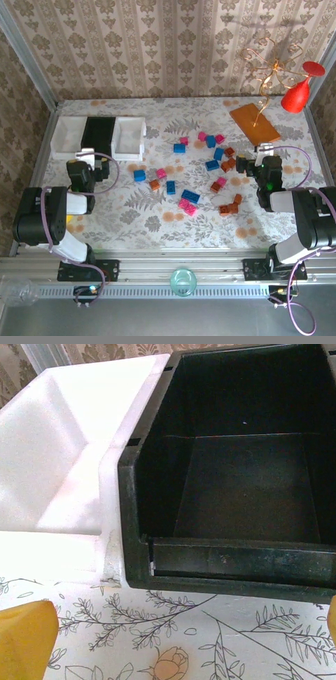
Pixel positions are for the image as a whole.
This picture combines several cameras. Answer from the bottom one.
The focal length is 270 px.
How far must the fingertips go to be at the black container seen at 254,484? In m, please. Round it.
Approx. 0.15 metres
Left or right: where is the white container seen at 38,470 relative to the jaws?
Left
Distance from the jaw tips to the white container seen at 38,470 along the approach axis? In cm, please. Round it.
Approx. 16 centimetres
